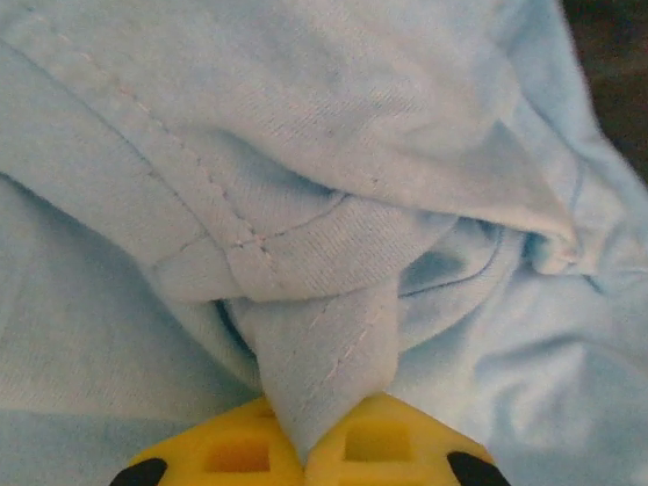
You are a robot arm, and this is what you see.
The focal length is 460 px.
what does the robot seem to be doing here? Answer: it seems to be handling a piece of clothing, gripping a bit of the cloth.
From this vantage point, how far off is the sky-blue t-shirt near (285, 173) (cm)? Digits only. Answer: 7.6
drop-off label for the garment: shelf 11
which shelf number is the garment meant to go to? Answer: it's meant to go to shelf 11.
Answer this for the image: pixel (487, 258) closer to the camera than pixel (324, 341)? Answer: no
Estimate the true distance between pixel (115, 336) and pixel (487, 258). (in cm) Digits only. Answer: 7.9
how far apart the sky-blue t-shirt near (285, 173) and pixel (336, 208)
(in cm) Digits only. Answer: 1.0
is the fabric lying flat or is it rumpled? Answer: it's rumpled, with lots of folds and creases.
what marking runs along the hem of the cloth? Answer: a line of stitching
